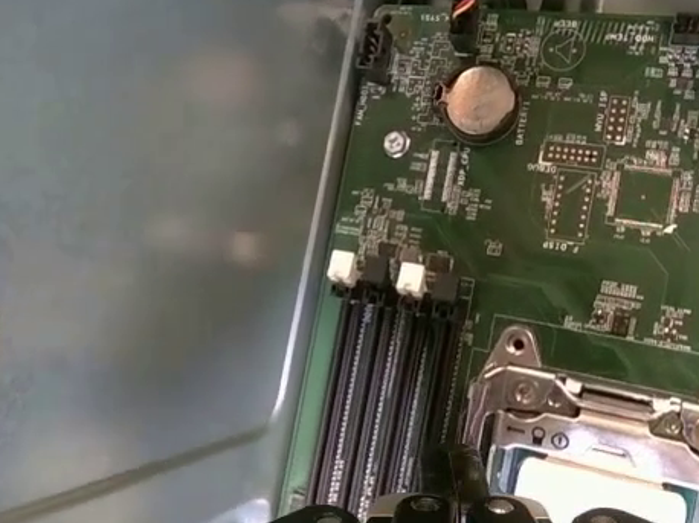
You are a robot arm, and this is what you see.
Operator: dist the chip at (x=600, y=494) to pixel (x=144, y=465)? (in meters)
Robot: approx. 0.109 metres
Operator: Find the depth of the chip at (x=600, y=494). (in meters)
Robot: approx. 0.145 metres
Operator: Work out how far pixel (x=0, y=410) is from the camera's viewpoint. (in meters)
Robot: approx. 0.097 metres
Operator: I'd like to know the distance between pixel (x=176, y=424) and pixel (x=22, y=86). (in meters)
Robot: approx. 0.079 metres
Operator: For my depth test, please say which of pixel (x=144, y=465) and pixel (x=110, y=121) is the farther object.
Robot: pixel (x=144, y=465)
